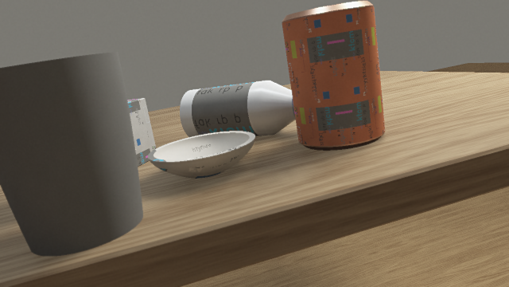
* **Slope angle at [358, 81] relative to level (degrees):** 90
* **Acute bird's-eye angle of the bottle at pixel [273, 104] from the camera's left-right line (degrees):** 24
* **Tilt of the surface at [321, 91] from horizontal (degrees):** 90
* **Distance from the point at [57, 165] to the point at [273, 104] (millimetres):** 227
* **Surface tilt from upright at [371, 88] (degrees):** 0
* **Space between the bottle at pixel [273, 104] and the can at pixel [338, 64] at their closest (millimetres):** 5
